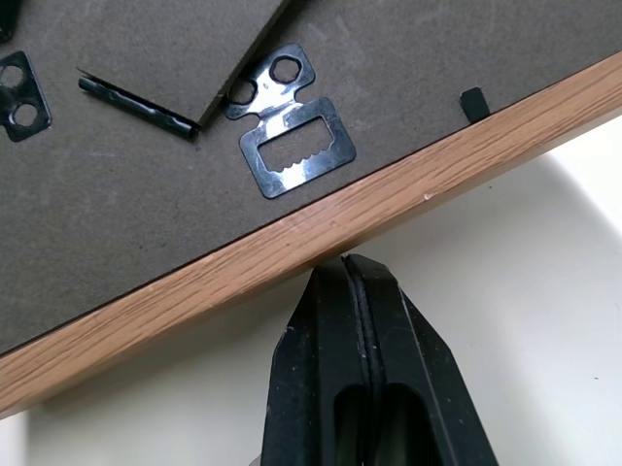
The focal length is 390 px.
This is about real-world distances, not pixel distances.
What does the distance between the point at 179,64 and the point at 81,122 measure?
30mm

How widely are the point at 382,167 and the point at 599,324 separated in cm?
9.4

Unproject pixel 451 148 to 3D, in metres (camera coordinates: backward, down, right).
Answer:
(-0.078, -0.017, 0.030)

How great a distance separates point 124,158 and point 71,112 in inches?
0.82

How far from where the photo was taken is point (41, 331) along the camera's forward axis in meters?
0.085

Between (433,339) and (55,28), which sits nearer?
(433,339)

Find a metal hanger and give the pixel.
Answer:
(293,147)

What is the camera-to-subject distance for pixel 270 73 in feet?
0.297

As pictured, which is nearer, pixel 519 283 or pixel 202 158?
pixel 202 158

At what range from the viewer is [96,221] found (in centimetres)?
8.9

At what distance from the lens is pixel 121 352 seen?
3.20 inches

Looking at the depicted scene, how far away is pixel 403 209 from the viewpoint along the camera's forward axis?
0.078 m

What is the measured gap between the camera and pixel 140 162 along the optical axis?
0.296 ft

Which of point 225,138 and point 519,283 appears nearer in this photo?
point 225,138

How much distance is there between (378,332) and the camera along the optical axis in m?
0.067

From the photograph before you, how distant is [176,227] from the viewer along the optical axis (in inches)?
3.35

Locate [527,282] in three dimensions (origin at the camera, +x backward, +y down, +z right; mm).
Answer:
(-123, 16, 72)

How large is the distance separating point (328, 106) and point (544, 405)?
4.19 inches
